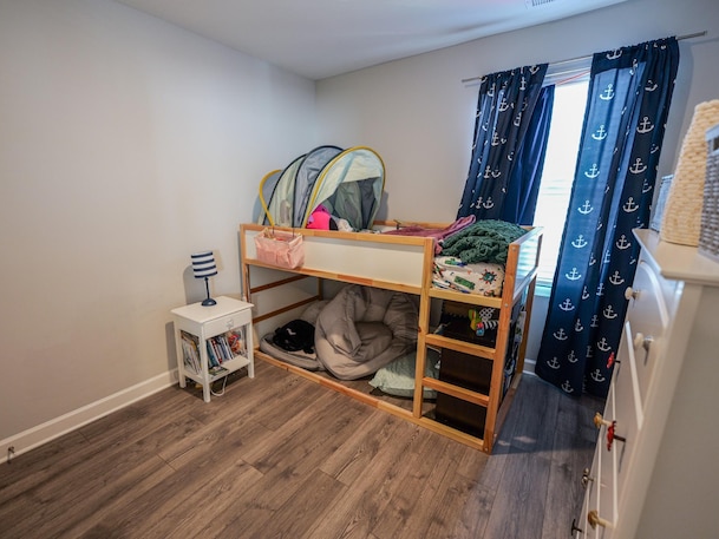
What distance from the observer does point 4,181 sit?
1.48 meters

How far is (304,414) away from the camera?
1.99 m

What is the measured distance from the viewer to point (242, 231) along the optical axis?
8.23 ft

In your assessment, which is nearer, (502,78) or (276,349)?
(502,78)

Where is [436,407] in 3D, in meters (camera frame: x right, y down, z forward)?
(0.45, 0.82, 1.92)

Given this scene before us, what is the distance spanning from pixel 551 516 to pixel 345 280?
4.85 feet

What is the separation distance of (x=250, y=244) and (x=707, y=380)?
96.4 inches

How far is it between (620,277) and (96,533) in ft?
9.46

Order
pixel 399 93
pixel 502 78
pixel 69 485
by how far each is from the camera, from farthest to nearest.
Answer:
pixel 399 93 → pixel 502 78 → pixel 69 485

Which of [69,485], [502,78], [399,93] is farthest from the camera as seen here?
[399,93]

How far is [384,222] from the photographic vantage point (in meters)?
2.82

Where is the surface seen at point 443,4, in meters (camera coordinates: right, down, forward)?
(0.47, -1.49, 1.83)

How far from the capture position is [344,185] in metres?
2.55

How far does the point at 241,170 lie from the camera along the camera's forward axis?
8.30ft

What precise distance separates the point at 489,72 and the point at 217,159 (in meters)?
2.03

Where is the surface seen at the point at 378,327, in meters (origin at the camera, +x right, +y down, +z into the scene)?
(0.16, 0.49, 2.73)

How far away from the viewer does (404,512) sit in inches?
54.4

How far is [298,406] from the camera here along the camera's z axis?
2.06 meters

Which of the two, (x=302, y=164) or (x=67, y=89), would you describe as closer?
(x=67, y=89)

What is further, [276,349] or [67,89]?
[276,349]

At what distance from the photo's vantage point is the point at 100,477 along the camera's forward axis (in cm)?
151

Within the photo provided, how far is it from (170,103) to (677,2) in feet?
9.56

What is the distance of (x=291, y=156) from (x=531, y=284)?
7.44 feet
